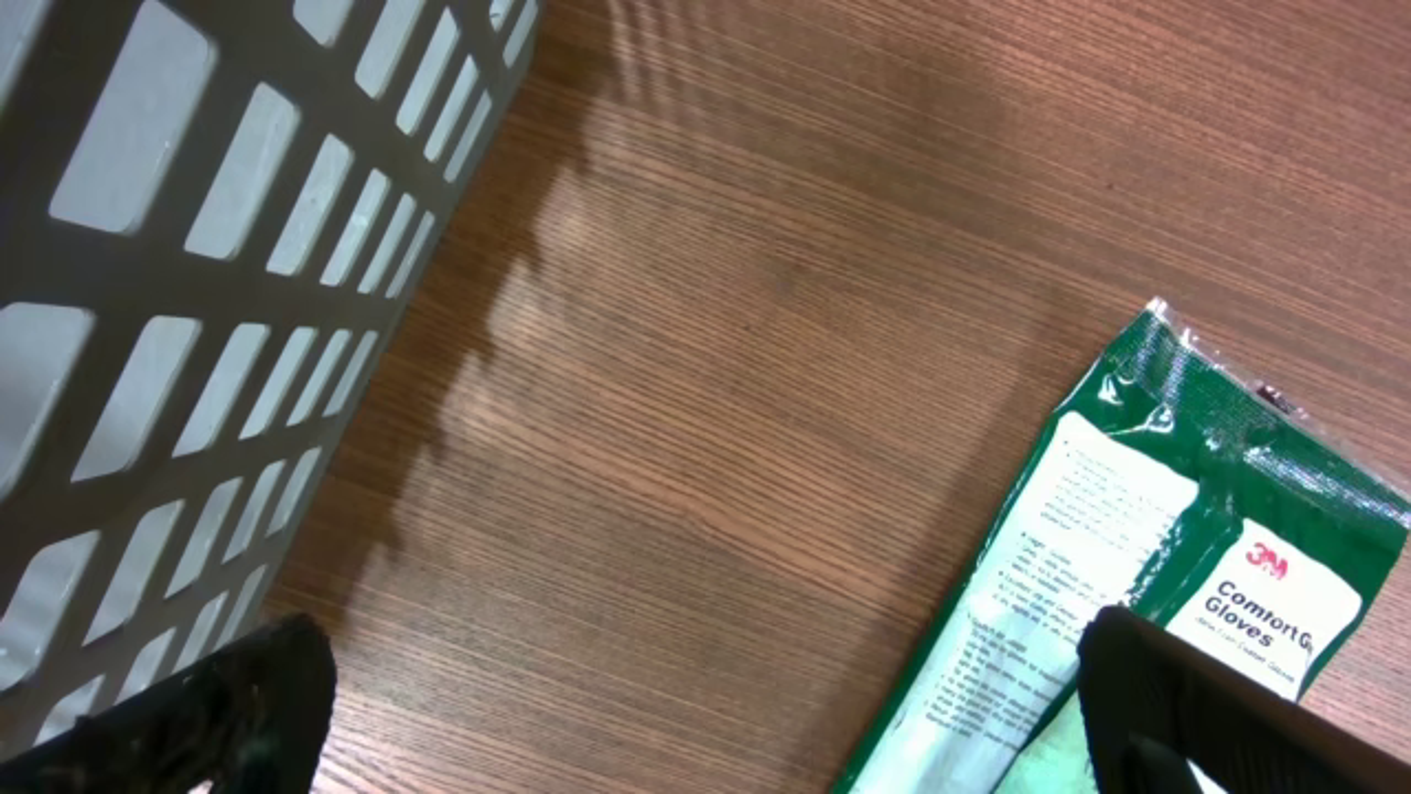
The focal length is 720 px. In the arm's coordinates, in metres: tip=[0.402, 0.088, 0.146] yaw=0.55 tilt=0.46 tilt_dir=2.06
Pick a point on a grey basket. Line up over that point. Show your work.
Grey basket: pixel (248, 135)
Going straight down, the gripper lands at: (692, 496)
Gap right in the picture: about -0.066 m
Gap up in the picture: about 0.072 m
Picture right, in the arm's axes = (cos(yaw), sin(yaw)) = (cos(0.55), sin(0.55)) = (0.853, 0.523)
Picture up, in the arm's axes = (-sin(yaw), cos(yaw)) = (-0.523, 0.853)
Move = gap right * picture right + gap up * picture up = -0.066 * (0.853, 0.523) + 0.072 * (-0.523, 0.853) = (-0.094, 0.027) m
Goal = tip + move = (0.402, 0.088) + (-0.094, 0.027) = (0.308, 0.115) m
Distance to move = sqrt((-0.094)^2 + 0.027^2) = 0.098 m
Lined up before the move (within 0.02 m)? 0.098 >= 0.02, so no
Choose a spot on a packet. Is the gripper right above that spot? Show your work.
Packet: pixel (1193, 514)
Going straight down, the gripper lands at: (692, 496)
Gap right in the picture: about 0.172 m
Gap up in the picture: about -0.003 m
Picture right, in the arm's axes = (cos(yaw), sin(yaw)) = (cos(0.55), sin(0.55)) = (0.853, 0.523)
Picture up, in the arm's axes = (-sin(yaw), cos(yaw)) = (-0.523, 0.853)
Move = gap right * picture right + gap up * picture up = 0.172 * (0.853, 0.523) + (-0.003) * (-0.523, 0.853) = (0.148, 0.087) m
Goal = tip + move = (0.402, 0.088) + (0.148, 0.087) = (0.550, 0.175) m
Distance to move = sqrt(0.148^2 + 0.087^2) = 0.172 m
Lined up (within 0.02 m)? 0.172 >= 0.02, so no
